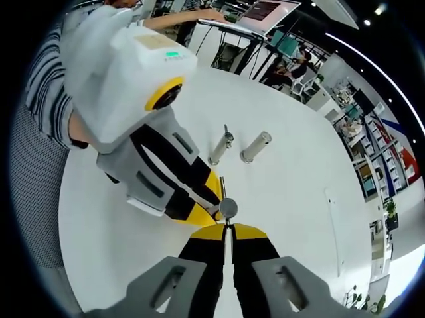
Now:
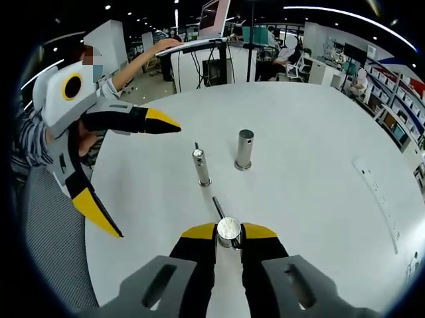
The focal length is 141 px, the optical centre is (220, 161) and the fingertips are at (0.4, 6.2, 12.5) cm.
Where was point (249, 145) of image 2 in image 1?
[263, 146]
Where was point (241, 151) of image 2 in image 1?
[253, 147]
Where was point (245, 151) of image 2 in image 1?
[256, 148]
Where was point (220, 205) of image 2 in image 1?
[224, 186]
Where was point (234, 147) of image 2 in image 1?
[244, 139]
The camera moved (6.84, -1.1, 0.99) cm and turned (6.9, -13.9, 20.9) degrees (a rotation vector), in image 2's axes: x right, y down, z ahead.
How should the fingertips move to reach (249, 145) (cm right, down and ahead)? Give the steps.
Match in image 1: (263, 146)
Lens distortion: small
Without the rotation = (263, 146) rotated by (-6.9, 13.9, -20.9) degrees = (296, 140)
Shift in x = 296 − 249 = 47 px
Pixels from centre = 296 − 220 = 76 px
Depth = (focal length × move right − pixels from centre × move ahead) ÷ shift = (141 × 6.84 − 76 × 0.99) ÷ 47 = (964.44 − 75.24) ÷ 47 = 889.2 ÷ 47 = 18.9 cm
Right of the camera = (x − centre x) × depth ÷ focal length = (249 − 220) × 18.9 ÷ 141 = 3.9 cm
Down from the camera = (y − centre y) × depth ÷ focal length = (145 − 161) × 18.9 ÷ 141 = -2.1 cm
Offset = (right, down, depth) − fingertips = (3.9, -2.1, 18.9) − (0.4, 6.2, 12.5) = (3.5, -8.3, 6.4) cm
Between the fingers? no
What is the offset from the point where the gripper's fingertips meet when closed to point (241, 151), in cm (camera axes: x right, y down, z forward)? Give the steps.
Match in image 1: (253, 147)
Lens distortion: small
Without the rotation = (253, 147) rotated by (-6.9, 13.9, -20.9) degrees = (286, 145)
Shift in x = 286 − 241 = 45 px
Pixels from centre = 286 − 220 = 66 px
Depth = (focal length × move right − pixels from centre × move ahead) ÷ shift = (141 × 6.84 − 66 × 0.99) ÷ 45 = (964.44 − 65.34) ÷ 45 = 899.1 ÷ 45 = 20.0 cm
Right of the camera = (x − centre x) × depth ÷ focal length = (241 − 220) × 20.0 ÷ 141 = 3.0 cm
Down from the camera = (y − centre y) × depth ÷ focal length = (151 − 161) × 20.0 ÷ 141 = -1.4 cm
Offset = (right, down, depth) − fingertips = (3.0, -1.4, 20.0) − (0.4, 6.2, 12.5) = (2.6, -7.6, 7.5) cm
Between the fingers? no
